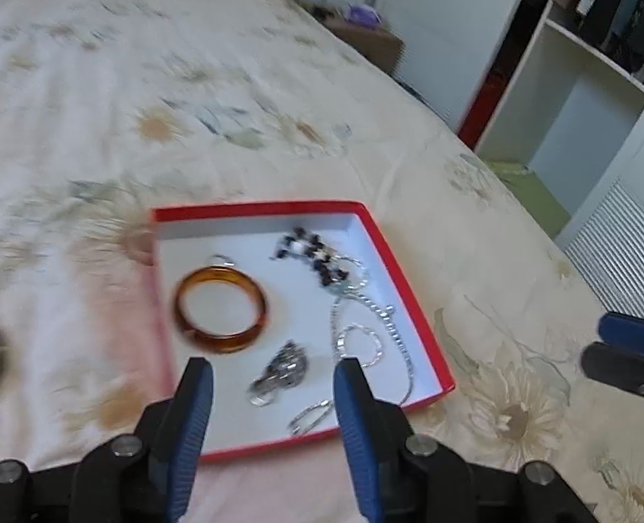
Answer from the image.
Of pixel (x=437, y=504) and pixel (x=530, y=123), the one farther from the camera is pixel (x=530, y=123).
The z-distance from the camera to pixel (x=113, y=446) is 2.8 inches.
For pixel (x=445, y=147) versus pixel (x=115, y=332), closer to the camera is pixel (x=115, y=332).
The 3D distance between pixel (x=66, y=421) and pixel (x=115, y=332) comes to 3.1 inches.
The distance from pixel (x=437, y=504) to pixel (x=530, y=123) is 73.5 inches.
